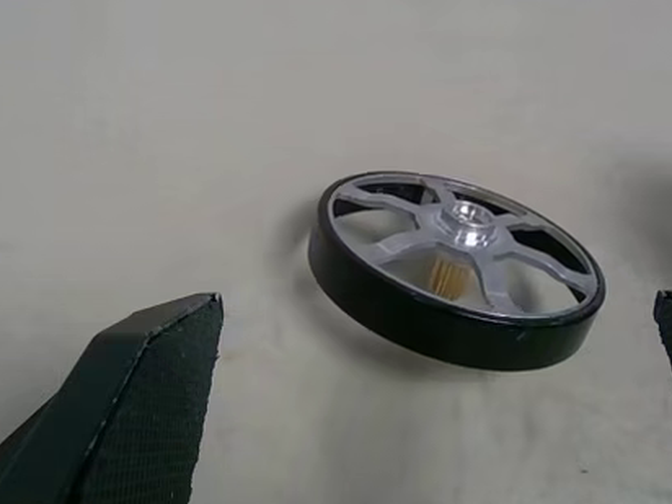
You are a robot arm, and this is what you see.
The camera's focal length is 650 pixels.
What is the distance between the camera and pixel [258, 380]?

15.1 cm

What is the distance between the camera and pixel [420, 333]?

13.3 cm

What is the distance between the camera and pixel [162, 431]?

7.7 cm

